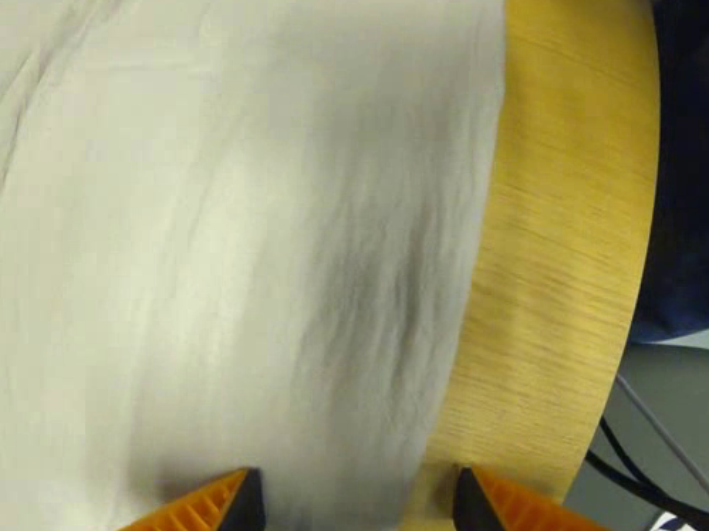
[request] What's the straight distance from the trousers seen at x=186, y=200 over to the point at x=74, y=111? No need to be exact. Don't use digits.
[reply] seven centimetres
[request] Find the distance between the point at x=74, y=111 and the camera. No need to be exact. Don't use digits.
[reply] fifteen centimetres
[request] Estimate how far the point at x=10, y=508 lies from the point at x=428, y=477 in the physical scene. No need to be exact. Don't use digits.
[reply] seventeen centimetres
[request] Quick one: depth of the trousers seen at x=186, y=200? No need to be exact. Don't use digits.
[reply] fourteen centimetres
